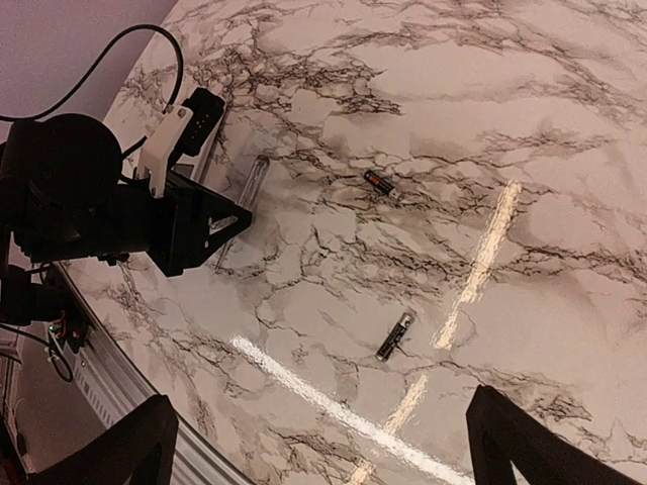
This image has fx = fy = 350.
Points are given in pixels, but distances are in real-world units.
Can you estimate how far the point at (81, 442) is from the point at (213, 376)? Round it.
roughly 0.35 m
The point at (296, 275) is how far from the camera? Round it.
roughly 0.31 m
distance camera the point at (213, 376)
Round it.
roughly 0.33 m
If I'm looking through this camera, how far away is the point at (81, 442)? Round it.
roughly 0.41 m
